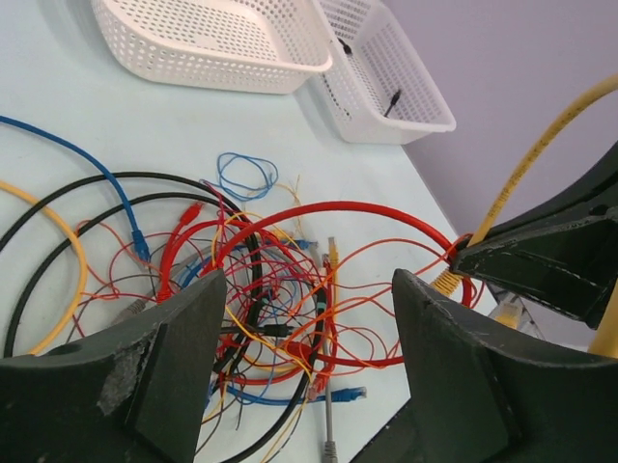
Q1. From the camera, how far is point (603, 134)? Round it.
A1. About 62 cm

Q2. Checking: how far is point (488, 257) from point (241, 149)? Round it.
A2. About 39 cm

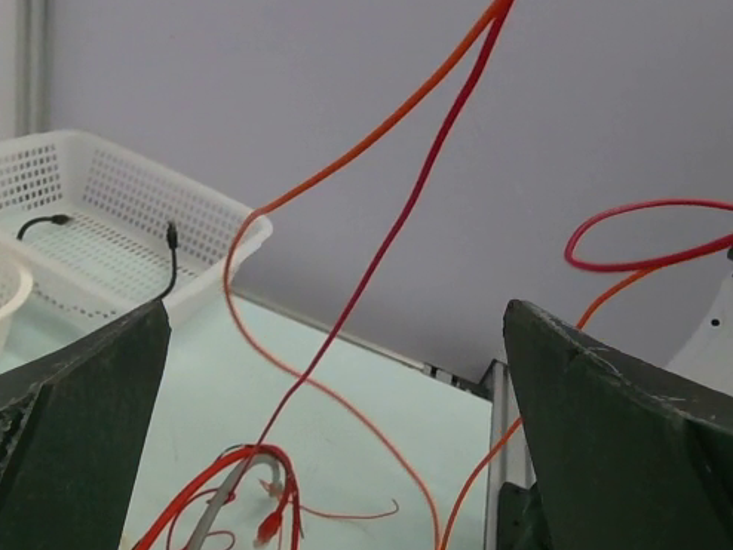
Q3. From the camera, how far is point (344, 12)? Round it.
A3. About 64 cm

Q4. Checking: how far is point (493, 344) from point (560, 309)? Round it.
A4. About 10 cm

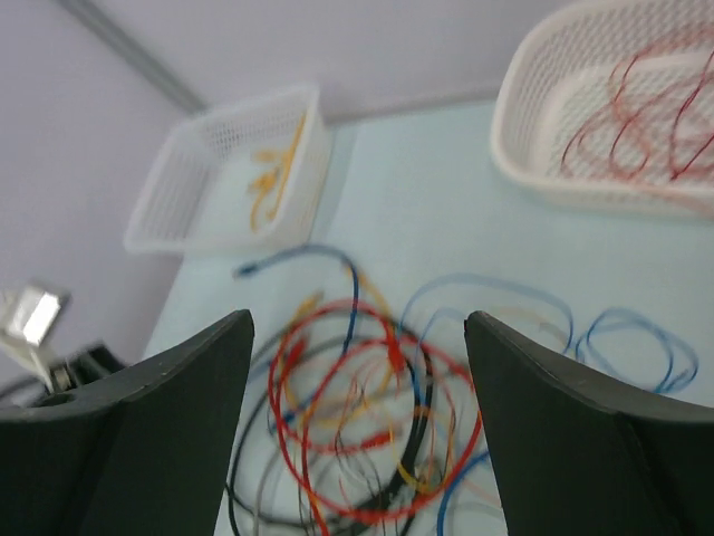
Q5. From the camera, how far is point (203, 32)? Round it.
A5. About 66 cm

Q6. Checking: how far is point (218, 210) from point (203, 32)? Round it.
A6. About 28 cm

